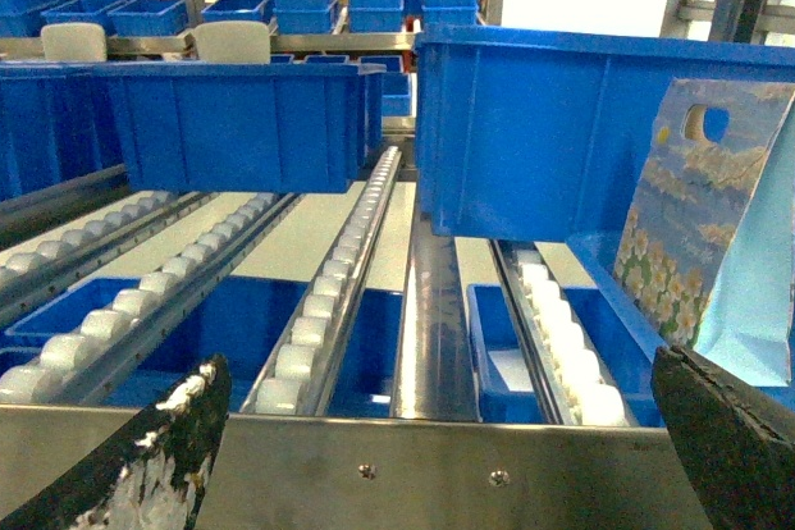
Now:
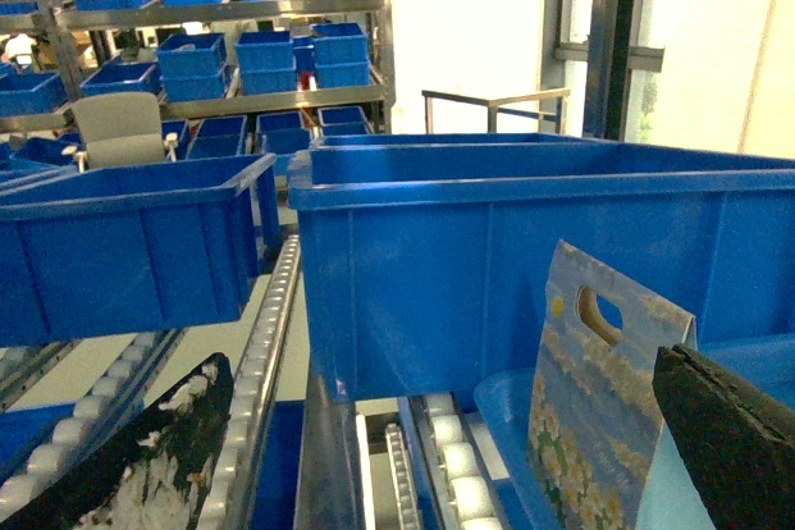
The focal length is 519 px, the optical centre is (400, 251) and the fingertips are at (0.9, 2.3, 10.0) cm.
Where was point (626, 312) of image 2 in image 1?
[734, 108]
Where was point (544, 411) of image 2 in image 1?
[634, 238]
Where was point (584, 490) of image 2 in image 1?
[665, 287]
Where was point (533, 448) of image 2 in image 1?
[617, 277]
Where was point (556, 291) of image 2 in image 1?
[663, 122]
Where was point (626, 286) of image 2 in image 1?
[738, 87]
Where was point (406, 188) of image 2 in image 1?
[532, 33]
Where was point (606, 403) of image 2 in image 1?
[699, 199]
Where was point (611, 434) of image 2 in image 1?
[701, 222]
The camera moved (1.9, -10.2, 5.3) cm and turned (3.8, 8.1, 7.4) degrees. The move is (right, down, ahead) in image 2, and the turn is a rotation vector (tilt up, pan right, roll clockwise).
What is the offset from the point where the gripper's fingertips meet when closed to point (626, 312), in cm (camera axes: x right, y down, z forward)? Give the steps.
Match in image 1: (734, 108)
Lens distortion: small
Corrected for the turn = (734, 108) rotated by (-3.8, -8.1, -7.4) degrees = (617, 120)
Shift in y = 120 - 312 = -192 px
Pixels from centre = 120 - 251 = -131 px
Depth = (focal length × move down - pixels from centre × move ahead) / shift = (519 × (-10.2) - (-131) × 5.3) / (-192) = (-5293.8 - (-694.3)) / (-192) = -4599.5 / (-192) = 24.0 cm
Right of the camera ≈ 10.6 cm
Down from the camera ≈ 2.8 cm
From the fingertips = (right, down, depth) - fingertips = (10.6, 2.8, 24.0) - (0.9, 2.3, 10.0) = (9.7, 0.5, 14.0) cm
Is that point where the fingertips would close? no
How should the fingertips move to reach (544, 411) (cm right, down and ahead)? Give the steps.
Match in image 1: (634, 238)
Lens distortion: small
Corrected for the turn = (634, 238) rotated by (-3.8, -8.1, -7.4) degrees = (549, 248)
Shift in y = 248 - 411 = -163 px
Pixels from centre = 248 - 251 = -3 px
Depth = (focal length × move down - pixels from centre × move ahead) / shift = (519 × (-10.2) - (-3) × 5.3) / (-163) = (-5293.8 - (-15.9)) / (-163) = -5277.9 / (-163) = 32.4 cm
Right of the camera ≈ 9.1 cm
Down from the camera ≈ 10.1 cm
From the fingertips = (right, down, depth) - fingertips = (9.1, 10.1, 32.4) - (0.9, 2.3, 10.0) = (8.2, 7.8, 22.4) cm
Is that point where the fingertips would close? no
